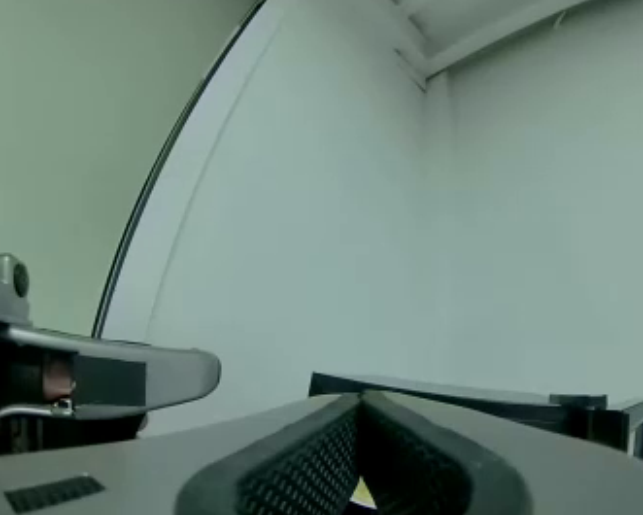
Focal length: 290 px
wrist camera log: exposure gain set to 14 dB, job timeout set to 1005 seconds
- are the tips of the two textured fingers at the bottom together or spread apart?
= together
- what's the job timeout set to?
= 1005 seconds
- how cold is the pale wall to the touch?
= can't tell how cold the wall is from a photo.
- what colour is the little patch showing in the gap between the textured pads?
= yellowish
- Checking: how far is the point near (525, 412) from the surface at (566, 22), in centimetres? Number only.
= 177.9
